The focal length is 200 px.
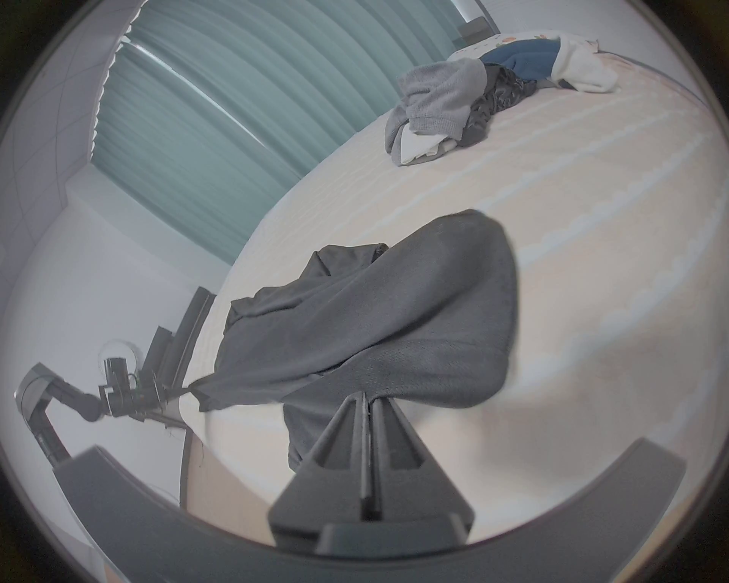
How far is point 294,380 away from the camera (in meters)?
0.199

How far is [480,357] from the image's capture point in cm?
10.1

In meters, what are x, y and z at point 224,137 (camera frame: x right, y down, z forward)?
(-1.113, -1.233, 1.101)

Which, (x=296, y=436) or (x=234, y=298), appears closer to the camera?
(x=296, y=436)

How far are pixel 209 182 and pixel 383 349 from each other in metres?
2.208

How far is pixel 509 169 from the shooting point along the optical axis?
0.542 ft

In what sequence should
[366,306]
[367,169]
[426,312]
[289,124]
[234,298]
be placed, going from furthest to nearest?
[289,124], [234,298], [367,169], [366,306], [426,312]

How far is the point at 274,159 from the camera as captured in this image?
1.321 meters

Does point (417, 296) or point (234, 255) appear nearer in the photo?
point (417, 296)

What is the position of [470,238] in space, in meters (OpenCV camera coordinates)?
(0.077, -0.039, 0.130)

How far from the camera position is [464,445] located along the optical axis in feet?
0.305

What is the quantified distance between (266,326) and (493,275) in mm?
323

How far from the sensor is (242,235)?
1957 millimetres

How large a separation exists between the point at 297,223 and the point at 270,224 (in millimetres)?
485

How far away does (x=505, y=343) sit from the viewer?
101mm

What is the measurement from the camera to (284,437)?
18.2 cm

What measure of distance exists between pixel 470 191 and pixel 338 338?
0.681 ft

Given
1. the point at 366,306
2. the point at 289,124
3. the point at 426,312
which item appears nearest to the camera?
the point at 426,312

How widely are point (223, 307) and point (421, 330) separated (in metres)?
0.829

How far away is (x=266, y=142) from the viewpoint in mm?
1206

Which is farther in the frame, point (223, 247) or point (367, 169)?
point (223, 247)

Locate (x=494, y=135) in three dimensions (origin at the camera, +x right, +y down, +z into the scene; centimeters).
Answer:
(19.3, -23.1, 20.8)

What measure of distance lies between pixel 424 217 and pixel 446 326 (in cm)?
14.2
